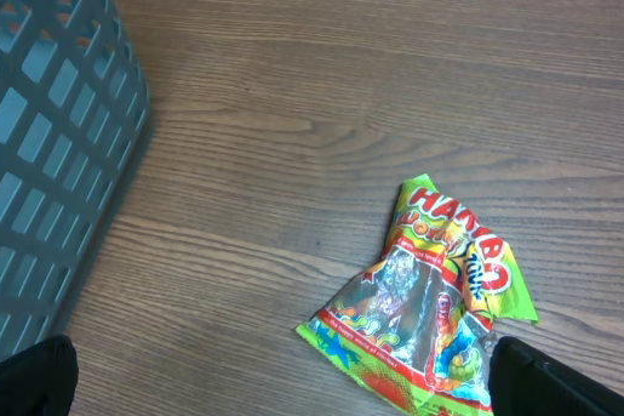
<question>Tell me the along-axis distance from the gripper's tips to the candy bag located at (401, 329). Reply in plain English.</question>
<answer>Looking down the gripper's axis, the fingertips are behind the candy bag located at (401, 329) by 0.135 m.</answer>
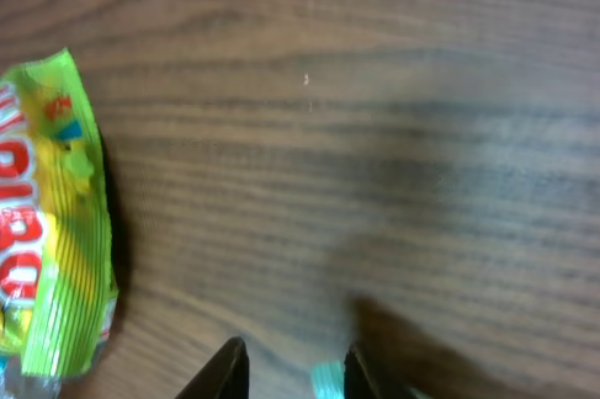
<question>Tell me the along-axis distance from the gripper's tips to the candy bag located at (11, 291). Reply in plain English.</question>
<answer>Looking down the gripper's axis, the fingertips are behind the candy bag located at (11, 291) by 0.046 m.</answer>
